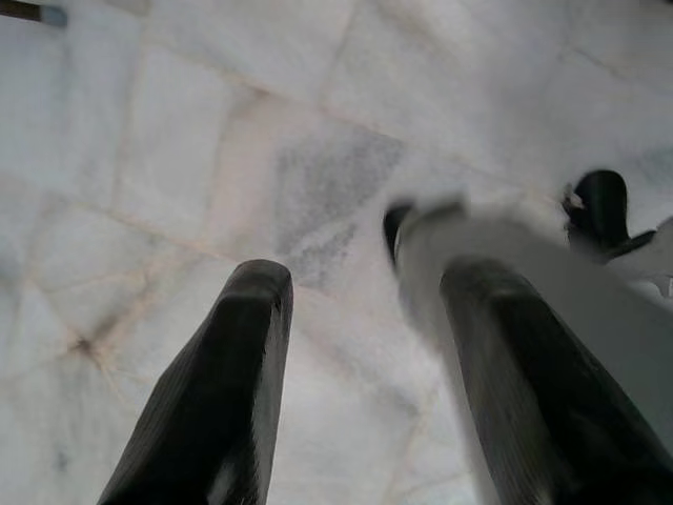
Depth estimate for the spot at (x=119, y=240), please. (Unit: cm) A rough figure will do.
65
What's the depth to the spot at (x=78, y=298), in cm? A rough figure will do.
67
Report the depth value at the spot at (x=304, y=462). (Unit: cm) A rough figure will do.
67
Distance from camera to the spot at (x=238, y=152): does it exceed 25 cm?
yep
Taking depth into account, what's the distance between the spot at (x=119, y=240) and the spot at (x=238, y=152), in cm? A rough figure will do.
23
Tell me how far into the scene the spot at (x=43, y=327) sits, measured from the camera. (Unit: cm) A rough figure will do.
68
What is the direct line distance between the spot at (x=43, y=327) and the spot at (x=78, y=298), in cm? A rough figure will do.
8
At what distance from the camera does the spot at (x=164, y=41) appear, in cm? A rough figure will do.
60
